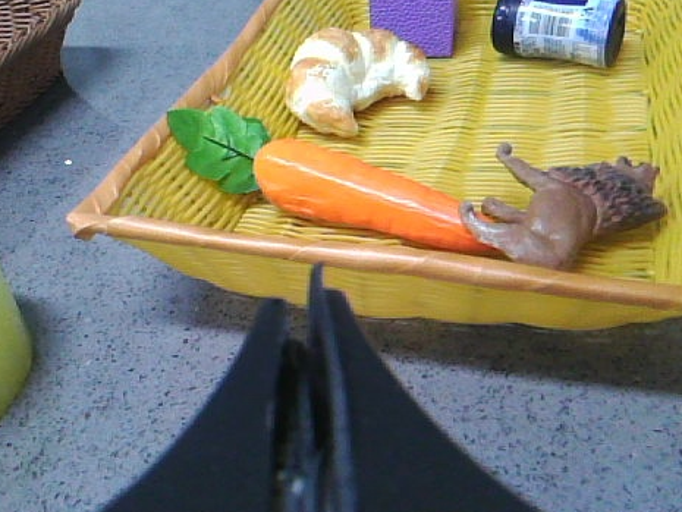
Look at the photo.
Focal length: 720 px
Is the brown toy located at (585, 203) or is the yellow basket the farther one from the camera?
The yellow basket.
What's the biggest dimension of the carrot? A rough figure will do.
About 118 millimetres.
Tell me which of the carrot and the croissant located at (345, 68) is more distant from the lens.
The croissant.
How much is the width of the carrot? A rough figure will do.
About 32 millimetres.
Q: distance between the carrot located at (313, 181) and the brown toy located at (585, 203)? A rough figure will do.
About 131 millimetres.
